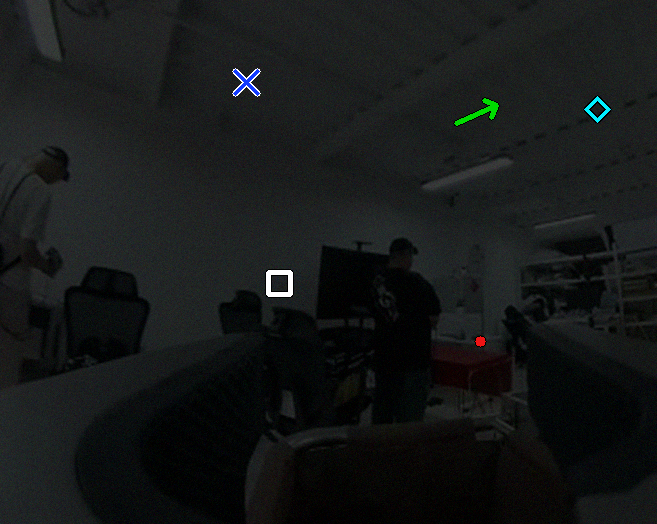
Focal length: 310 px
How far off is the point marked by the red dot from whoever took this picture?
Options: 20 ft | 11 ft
11 ft
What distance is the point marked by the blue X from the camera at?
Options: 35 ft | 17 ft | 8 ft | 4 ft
8 ft
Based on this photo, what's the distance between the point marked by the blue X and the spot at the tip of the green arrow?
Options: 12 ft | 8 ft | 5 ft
8 ft
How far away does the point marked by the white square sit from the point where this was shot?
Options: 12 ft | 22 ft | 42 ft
12 ft
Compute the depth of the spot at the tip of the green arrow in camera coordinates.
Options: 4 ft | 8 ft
8 ft
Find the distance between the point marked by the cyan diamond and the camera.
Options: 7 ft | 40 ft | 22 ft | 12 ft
7 ft
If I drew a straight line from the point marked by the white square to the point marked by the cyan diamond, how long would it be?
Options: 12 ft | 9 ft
12 ft
